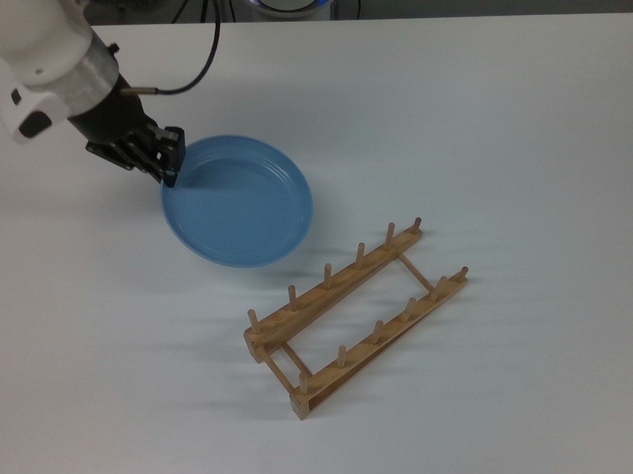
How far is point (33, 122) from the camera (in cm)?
60.3
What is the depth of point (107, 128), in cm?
64.8
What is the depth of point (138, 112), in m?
0.667
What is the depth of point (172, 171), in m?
0.768
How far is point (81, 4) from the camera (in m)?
0.593
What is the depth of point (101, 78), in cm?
60.4
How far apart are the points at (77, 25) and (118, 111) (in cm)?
9.5
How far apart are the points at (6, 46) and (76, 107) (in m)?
0.087
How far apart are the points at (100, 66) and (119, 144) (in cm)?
12.5
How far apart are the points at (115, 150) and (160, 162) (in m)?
0.054
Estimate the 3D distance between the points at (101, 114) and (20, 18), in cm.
12.8
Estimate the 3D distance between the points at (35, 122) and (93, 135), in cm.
6.4
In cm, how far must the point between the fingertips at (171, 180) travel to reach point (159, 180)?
2.0
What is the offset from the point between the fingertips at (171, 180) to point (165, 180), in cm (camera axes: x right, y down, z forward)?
-0.2, 0.2, -2.3
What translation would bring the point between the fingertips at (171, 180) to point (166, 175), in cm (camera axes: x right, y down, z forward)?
0.1, -0.4, -2.7
